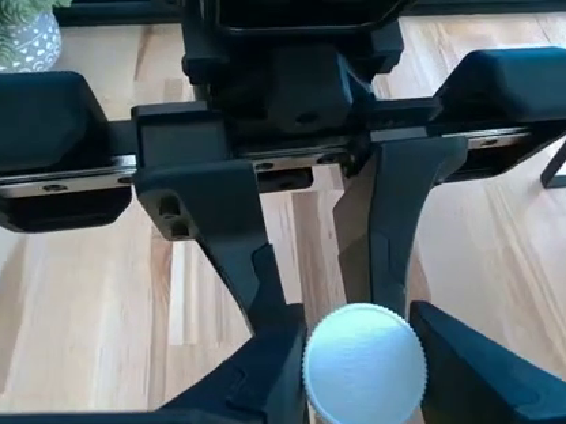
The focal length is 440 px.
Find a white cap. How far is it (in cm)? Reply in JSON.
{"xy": [363, 362], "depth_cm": 8.7}
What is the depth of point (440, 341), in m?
0.08
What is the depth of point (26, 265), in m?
0.30
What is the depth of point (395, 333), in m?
0.09
